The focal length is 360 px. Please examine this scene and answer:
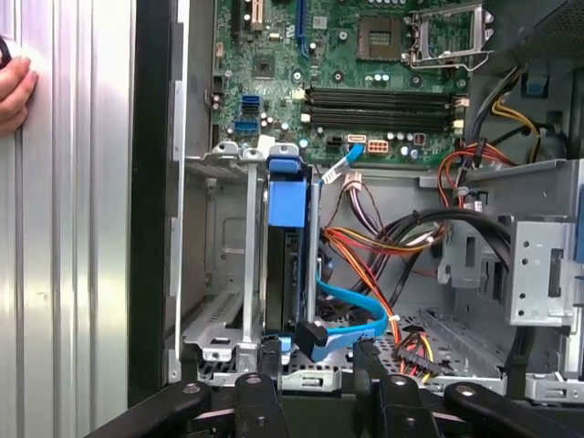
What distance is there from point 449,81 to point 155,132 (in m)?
0.285

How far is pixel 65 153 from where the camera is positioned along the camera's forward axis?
14.61 inches

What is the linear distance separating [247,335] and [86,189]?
0.263m

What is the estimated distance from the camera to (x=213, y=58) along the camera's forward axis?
0.348 m

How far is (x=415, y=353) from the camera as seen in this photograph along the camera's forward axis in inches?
7.91

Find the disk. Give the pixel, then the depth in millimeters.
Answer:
(285,210), 212 millimeters

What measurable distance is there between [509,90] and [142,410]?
376 millimetres

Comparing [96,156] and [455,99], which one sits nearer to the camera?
[455,99]

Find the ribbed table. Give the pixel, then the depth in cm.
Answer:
(83, 275), 37.6 cm

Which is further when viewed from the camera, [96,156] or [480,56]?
[96,156]

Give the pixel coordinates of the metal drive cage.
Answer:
(214, 333)

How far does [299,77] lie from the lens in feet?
1.132

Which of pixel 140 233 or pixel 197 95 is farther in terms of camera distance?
pixel 197 95

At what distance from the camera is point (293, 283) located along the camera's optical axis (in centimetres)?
21.9

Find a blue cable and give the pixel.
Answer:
[380,317]

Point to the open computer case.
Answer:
(151, 229)

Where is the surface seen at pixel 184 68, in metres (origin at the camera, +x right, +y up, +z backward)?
(-0.060, 0.086, -0.200)

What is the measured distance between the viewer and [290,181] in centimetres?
21.3

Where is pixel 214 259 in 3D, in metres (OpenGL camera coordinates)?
(-0.079, -0.037, -0.370)

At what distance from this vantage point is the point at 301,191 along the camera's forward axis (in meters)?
0.212

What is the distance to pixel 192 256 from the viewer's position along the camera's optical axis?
1.041 ft

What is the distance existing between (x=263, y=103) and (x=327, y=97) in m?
0.062
